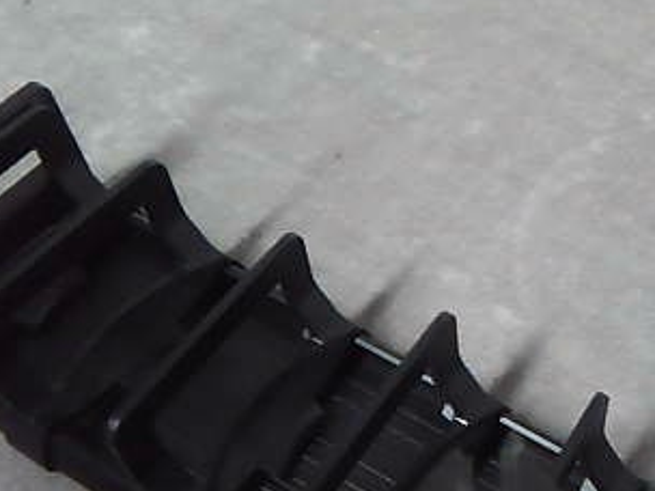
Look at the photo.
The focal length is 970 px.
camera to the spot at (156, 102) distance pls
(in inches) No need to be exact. 22 in
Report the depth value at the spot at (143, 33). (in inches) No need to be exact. 24 in
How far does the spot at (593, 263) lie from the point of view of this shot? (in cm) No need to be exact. 46 cm
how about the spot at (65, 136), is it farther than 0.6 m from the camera no
